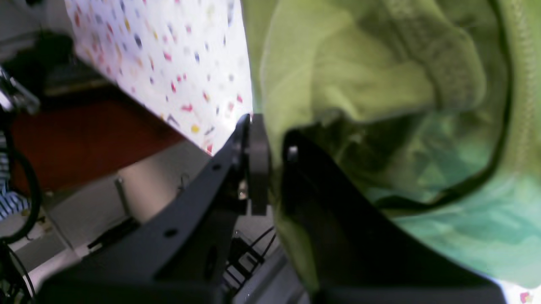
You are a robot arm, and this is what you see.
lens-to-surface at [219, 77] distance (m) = 0.219
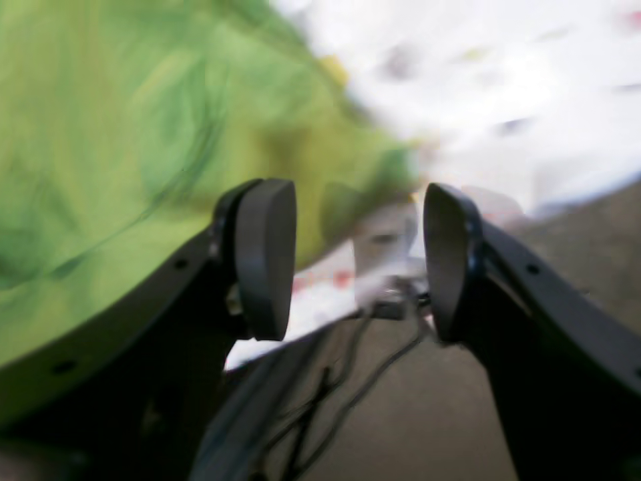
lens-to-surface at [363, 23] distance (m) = 0.130
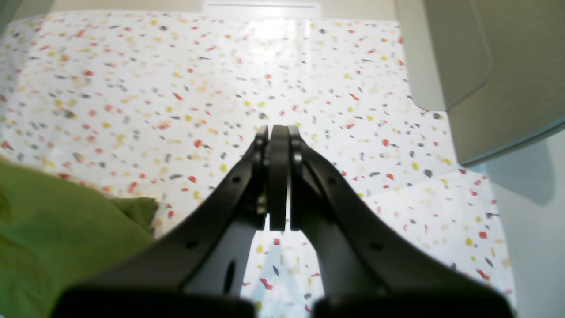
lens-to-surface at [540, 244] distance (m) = 0.358
